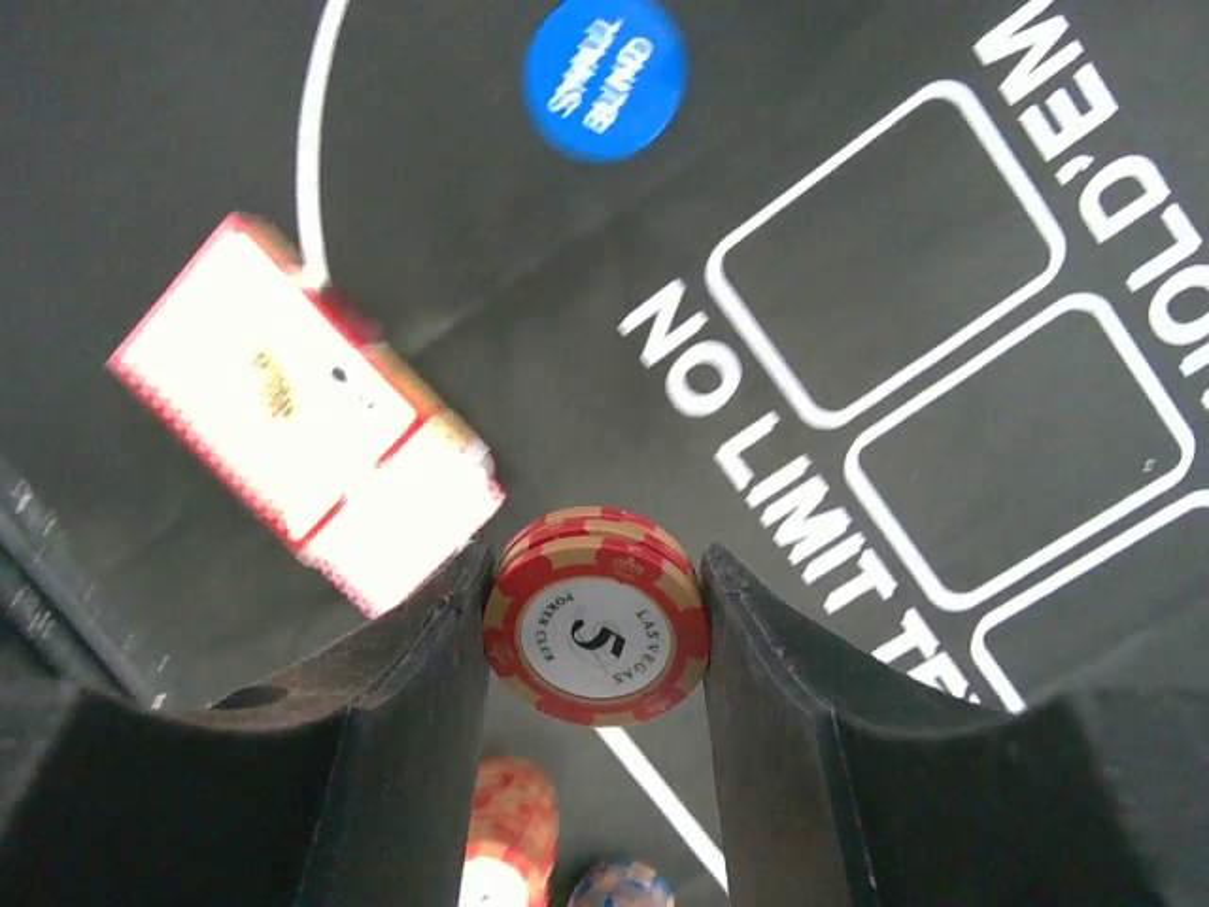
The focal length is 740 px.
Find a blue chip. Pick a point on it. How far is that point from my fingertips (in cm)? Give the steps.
Where the fingertips would meet: pixel (598, 559), depth: about 14.9 cm
Blue chip: pixel (607, 65), depth: about 22.8 cm
Ahead = object depth - fingertip depth = 22.8 - 14.9 = 7.9 cm
Right of the fingertips: about 0.2 cm
Down from the fingertips: about -14.2 cm
Straight-line distance = sqrt(ahead^2 + right^2 + down^2) = sqrt(7.9^2 + 0.2^2 + (-14.2)^2) = 16.3 cm
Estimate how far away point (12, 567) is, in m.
0.30
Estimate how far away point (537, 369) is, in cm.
25.4
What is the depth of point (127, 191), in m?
0.26
